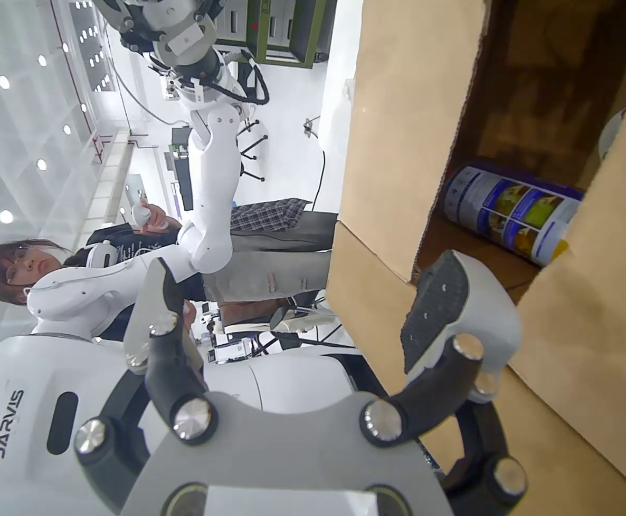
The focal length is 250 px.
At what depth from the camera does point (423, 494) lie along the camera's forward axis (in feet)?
0.16

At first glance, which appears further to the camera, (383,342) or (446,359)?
(383,342)

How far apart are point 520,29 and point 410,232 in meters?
0.23

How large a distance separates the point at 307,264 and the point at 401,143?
0.74 meters

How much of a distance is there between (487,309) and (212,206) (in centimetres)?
48.2

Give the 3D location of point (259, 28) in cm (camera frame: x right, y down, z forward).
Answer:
(-29.1, -124.2, 124.9)

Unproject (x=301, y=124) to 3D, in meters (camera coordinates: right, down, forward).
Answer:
(-0.105, -1.071, 1.979)

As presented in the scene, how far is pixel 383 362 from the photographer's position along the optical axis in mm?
247

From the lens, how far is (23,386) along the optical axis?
256 millimetres

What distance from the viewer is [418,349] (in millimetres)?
89

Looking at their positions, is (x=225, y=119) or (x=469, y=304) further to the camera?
(x=225, y=119)

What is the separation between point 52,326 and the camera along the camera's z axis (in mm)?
378

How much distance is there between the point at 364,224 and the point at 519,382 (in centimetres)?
15.6

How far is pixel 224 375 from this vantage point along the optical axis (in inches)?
17.22

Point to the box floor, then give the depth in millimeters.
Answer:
[509,266], 219 millimeters

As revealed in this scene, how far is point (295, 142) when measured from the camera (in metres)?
2.14

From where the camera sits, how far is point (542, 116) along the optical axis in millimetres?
216

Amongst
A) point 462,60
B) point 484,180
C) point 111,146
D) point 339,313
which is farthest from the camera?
point 111,146

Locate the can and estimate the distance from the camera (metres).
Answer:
(509,215), 0.208 metres
